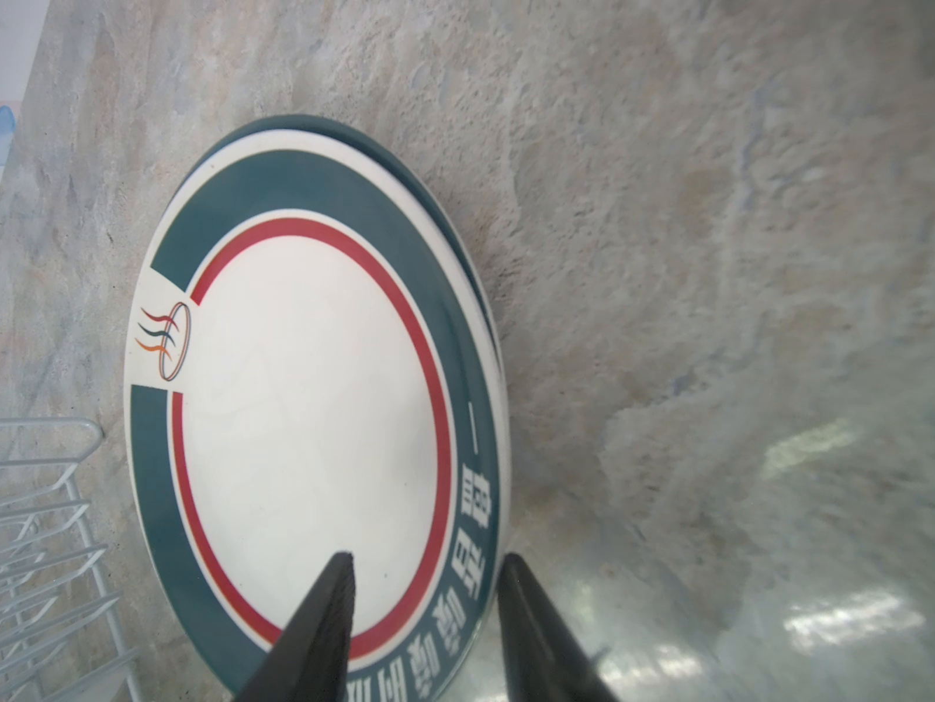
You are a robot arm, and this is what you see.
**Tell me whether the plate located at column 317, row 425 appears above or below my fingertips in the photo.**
above

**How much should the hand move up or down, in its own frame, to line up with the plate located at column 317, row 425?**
0.4 cm up

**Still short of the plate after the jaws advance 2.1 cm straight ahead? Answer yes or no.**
yes

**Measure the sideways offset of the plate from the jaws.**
3.6 cm left

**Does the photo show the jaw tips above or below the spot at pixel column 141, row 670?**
above

